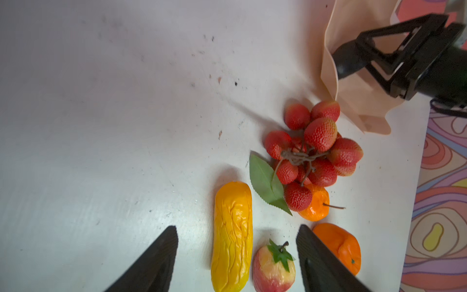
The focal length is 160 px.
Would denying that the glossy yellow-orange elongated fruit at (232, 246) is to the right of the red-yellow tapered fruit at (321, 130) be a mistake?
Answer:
No
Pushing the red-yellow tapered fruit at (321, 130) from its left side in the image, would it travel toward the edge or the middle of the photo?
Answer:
The edge
